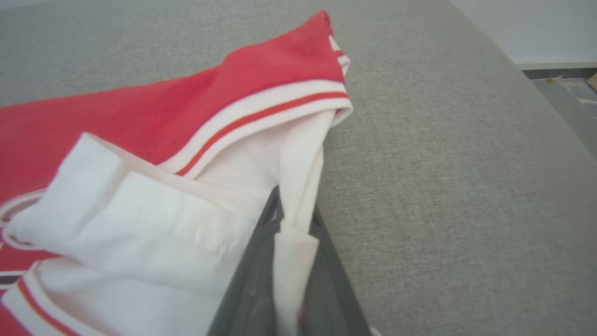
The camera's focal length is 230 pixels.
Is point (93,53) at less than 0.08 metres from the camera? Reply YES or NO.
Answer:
NO
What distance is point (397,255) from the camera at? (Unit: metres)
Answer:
approx. 0.106 metres
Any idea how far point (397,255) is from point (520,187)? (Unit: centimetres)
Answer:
approx. 8.4 centimetres
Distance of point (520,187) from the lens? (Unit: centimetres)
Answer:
approx. 12.2 centimetres
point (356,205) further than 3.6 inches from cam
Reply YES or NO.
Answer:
YES
